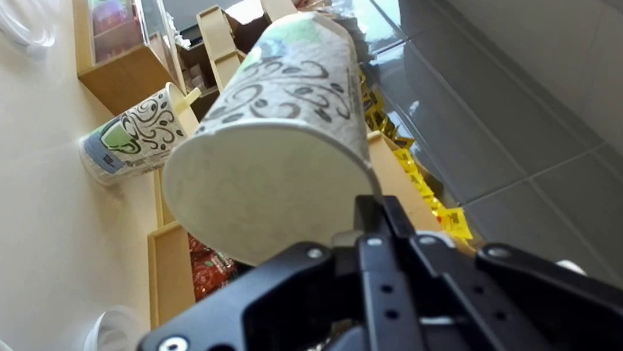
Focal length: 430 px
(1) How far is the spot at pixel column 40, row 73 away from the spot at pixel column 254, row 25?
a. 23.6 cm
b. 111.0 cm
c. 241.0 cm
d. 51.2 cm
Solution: d
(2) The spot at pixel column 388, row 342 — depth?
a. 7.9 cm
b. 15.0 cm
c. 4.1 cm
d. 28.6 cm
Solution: a
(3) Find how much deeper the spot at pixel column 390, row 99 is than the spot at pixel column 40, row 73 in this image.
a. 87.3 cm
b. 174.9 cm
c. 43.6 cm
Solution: c
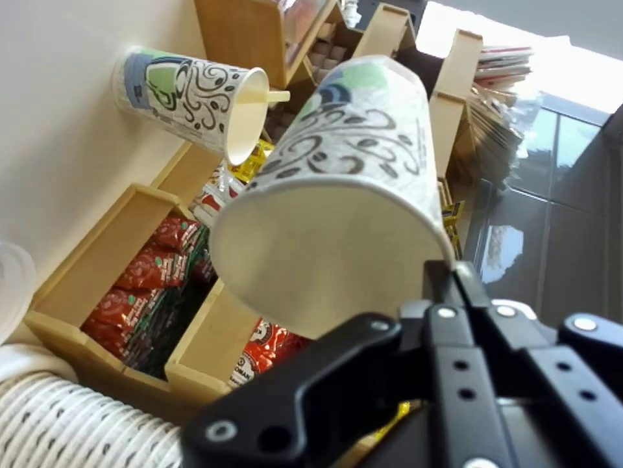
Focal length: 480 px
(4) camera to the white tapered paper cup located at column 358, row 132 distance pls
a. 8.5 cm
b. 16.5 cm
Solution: b
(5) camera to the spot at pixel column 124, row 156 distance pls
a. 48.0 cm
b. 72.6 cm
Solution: a
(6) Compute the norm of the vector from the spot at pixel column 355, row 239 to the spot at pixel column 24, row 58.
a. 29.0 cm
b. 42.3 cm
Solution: a
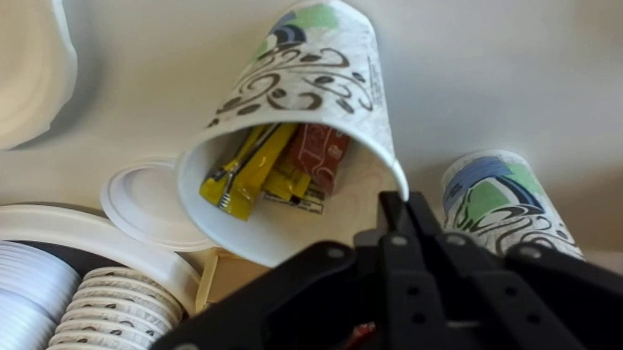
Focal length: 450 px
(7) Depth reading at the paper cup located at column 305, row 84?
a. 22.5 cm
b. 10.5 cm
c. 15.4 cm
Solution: c
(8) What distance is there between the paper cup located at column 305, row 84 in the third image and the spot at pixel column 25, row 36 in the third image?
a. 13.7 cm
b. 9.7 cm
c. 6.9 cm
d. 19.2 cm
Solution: d
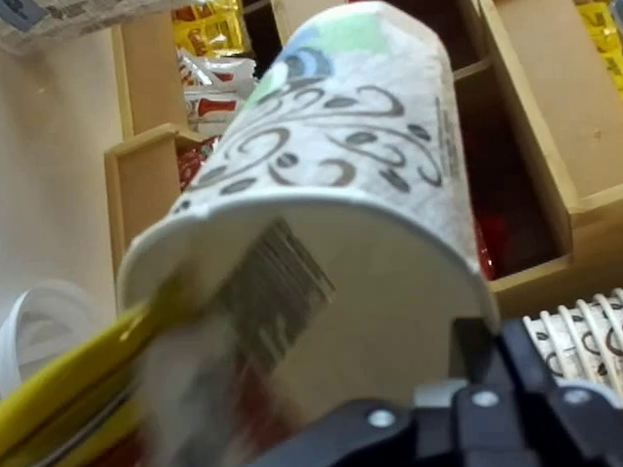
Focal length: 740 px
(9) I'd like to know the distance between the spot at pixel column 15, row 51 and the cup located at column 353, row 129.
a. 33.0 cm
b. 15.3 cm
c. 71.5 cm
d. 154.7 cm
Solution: a
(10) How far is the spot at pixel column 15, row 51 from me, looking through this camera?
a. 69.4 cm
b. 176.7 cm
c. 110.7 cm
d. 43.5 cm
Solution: d
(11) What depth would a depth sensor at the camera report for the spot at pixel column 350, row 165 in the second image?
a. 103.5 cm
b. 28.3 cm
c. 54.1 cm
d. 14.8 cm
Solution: d
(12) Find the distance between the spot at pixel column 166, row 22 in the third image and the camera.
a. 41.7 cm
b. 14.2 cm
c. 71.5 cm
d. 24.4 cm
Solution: d
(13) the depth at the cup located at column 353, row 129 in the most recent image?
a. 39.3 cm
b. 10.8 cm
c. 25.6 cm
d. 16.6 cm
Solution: d
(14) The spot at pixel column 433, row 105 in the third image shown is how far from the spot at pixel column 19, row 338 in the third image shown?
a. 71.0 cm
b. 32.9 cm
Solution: b
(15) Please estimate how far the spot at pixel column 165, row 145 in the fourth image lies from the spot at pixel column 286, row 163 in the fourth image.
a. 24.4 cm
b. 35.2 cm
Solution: b
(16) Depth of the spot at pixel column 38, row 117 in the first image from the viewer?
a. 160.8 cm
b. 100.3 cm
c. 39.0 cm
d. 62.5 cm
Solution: c
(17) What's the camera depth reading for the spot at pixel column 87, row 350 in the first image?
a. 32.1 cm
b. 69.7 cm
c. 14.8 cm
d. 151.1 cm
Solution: a
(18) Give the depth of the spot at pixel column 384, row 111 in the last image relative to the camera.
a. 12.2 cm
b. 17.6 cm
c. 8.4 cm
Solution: b
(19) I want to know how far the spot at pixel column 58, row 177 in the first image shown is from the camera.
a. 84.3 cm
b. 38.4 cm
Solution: b
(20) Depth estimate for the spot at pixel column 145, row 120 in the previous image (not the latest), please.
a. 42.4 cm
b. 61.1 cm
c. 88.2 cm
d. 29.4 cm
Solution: d
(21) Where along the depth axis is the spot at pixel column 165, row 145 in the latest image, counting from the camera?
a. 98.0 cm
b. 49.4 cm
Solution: b
